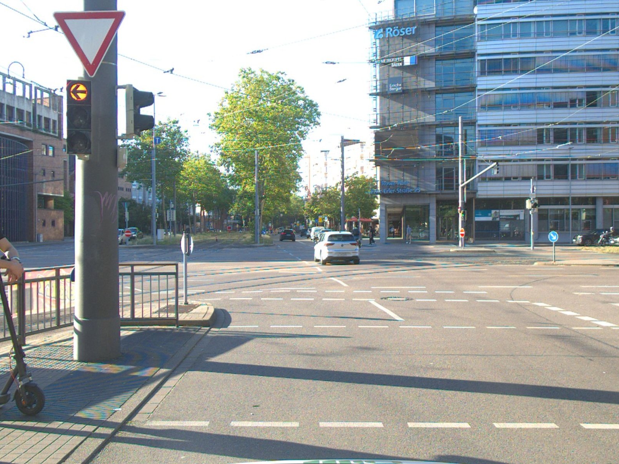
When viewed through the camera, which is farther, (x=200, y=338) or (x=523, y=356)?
(x=200, y=338)

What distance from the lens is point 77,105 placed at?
7.18 m

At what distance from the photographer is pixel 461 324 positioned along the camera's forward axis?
34.2 ft

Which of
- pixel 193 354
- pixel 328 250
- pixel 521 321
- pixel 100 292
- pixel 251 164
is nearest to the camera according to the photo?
pixel 100 292

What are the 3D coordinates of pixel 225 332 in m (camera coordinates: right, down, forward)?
(-1.28, 1.45, 9.50)

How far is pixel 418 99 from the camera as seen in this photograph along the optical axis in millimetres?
63220

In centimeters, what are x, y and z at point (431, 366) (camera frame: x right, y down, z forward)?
(140, 147, 713)

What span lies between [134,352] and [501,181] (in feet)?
184

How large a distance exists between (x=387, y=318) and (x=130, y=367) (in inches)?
202

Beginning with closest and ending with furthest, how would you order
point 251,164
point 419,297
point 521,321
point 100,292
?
point 100,292, point 521,321, point 419,297, point 251,164

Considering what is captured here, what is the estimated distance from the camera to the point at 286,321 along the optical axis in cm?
1076

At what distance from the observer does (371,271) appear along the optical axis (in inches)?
911

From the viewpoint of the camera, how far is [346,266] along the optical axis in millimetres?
25577

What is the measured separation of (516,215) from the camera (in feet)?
202

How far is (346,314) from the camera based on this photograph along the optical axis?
11.6 meters

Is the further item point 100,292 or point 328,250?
point 328,250

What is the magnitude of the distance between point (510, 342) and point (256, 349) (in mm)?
3529

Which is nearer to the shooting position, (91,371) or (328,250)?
(91,371)

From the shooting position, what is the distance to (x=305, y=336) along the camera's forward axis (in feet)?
29.6

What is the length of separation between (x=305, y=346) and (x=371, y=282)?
10.1 m

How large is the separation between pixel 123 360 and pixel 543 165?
5793 centimetres

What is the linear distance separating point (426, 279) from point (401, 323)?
8854mm

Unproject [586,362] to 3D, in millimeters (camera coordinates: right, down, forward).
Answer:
(3318, 1483, 7427)
